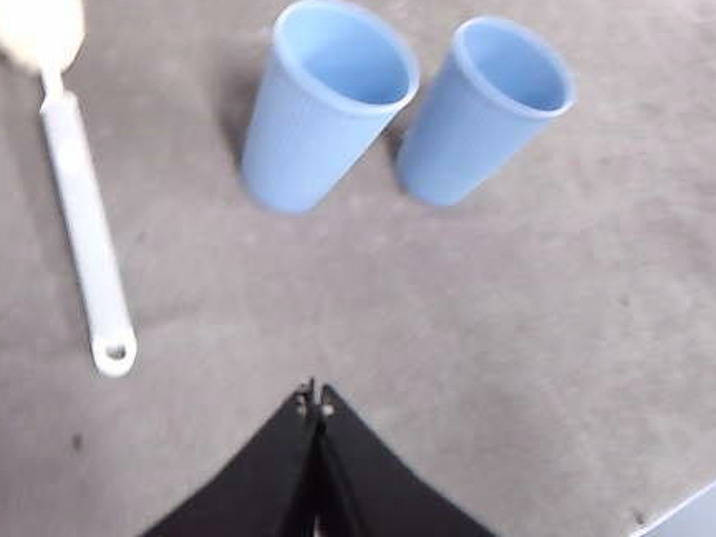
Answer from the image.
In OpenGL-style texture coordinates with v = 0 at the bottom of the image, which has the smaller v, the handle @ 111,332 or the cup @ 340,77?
the handle

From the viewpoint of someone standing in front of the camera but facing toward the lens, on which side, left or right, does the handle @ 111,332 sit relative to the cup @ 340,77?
right

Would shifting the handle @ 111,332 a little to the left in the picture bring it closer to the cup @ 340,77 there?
no

